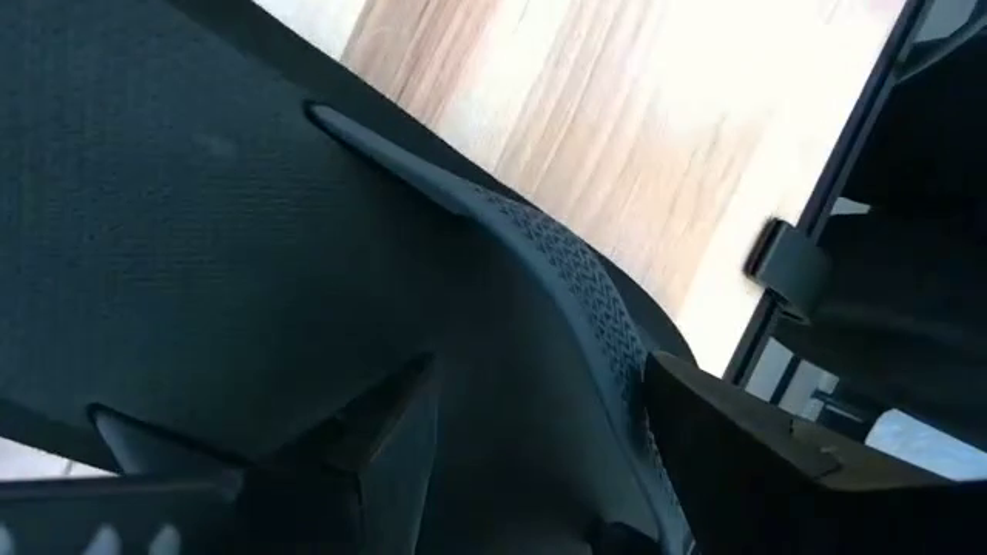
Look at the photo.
1. Please state the horizontal and vertical adjustment that aligns the gripper's axis with the sole at (184, 232).
2.9 in left, 1.2 in up
